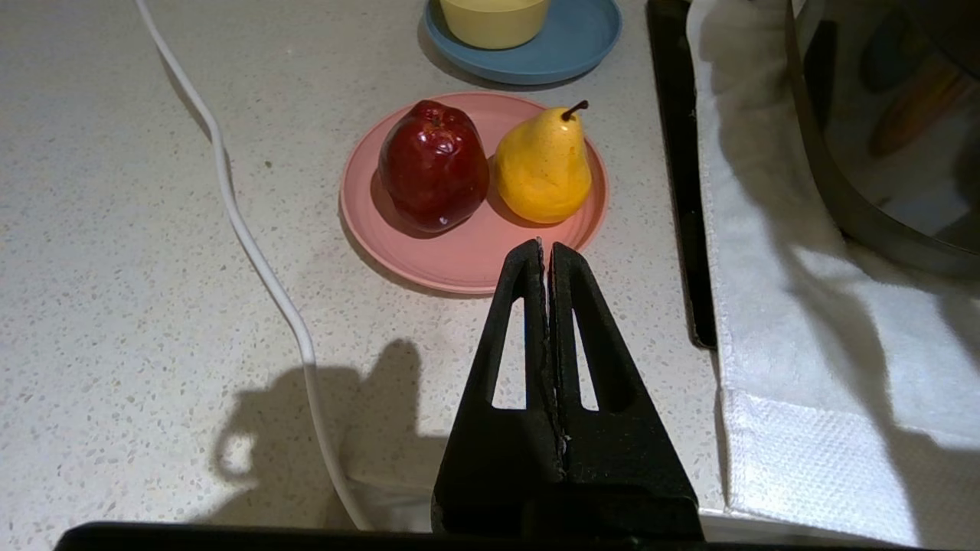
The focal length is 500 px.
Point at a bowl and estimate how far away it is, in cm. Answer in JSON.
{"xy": [494, 24], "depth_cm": 45.3}
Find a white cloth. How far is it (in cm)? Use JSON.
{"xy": [848, 331], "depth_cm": 32.1}
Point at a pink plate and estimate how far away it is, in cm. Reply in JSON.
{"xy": [450, 261], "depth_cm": 34.5}
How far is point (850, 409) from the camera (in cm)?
29.4
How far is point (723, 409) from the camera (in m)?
0.29
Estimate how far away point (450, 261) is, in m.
0.34
